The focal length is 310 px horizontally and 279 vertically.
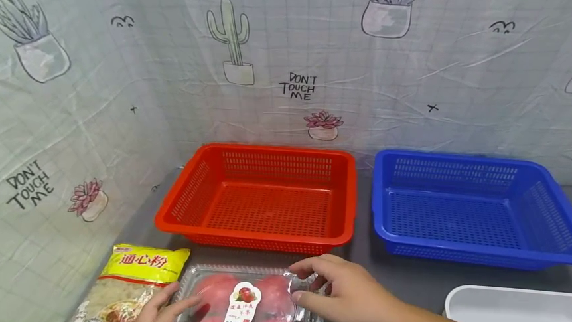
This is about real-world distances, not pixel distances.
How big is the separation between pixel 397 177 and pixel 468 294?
31.8 centimetres

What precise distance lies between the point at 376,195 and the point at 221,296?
0.330 metres

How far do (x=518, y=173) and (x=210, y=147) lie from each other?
68.0 cm

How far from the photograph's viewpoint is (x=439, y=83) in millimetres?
570

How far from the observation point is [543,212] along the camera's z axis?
0.556 meters

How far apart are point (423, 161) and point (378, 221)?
9.54 inches

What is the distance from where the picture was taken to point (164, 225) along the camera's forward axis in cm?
55.6

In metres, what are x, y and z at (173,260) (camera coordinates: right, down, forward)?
(-0.206, 0.201, 0.570)

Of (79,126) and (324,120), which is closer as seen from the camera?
(79,126)

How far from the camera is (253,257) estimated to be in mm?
608

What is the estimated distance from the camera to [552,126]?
601 mm

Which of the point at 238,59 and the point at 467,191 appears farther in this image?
the point at 467,191

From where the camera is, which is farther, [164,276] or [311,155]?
[311,155]

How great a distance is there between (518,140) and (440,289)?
393 mm

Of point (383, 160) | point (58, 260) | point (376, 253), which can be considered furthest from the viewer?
point (383, 160)

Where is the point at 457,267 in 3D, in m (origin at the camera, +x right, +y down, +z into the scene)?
(0.320, 0.220, 0.542)

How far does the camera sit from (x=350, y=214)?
53.3cm

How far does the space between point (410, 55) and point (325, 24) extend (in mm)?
159

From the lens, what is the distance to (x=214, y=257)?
2.012 ft

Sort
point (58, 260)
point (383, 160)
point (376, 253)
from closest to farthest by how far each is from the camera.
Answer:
point (58, 260) → point (376, 253) → point (383, 160)

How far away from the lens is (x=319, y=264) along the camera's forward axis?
38.2cm

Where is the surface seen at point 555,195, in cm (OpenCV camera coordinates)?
(50.4, 7.0, 54.4)

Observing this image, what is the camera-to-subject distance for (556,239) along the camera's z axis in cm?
50.5
